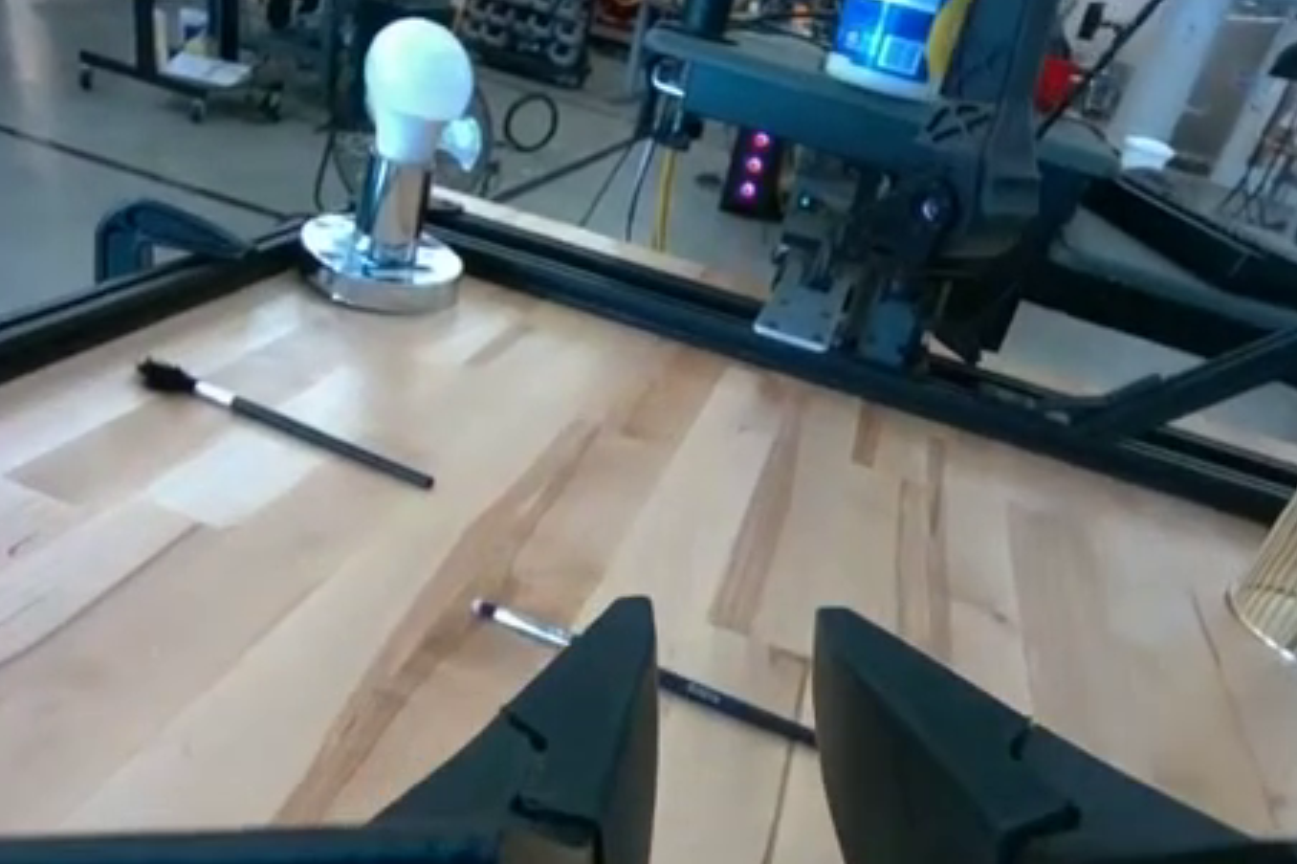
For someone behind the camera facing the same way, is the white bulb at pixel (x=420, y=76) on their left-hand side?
Yes.

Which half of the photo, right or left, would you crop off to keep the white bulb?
Right.

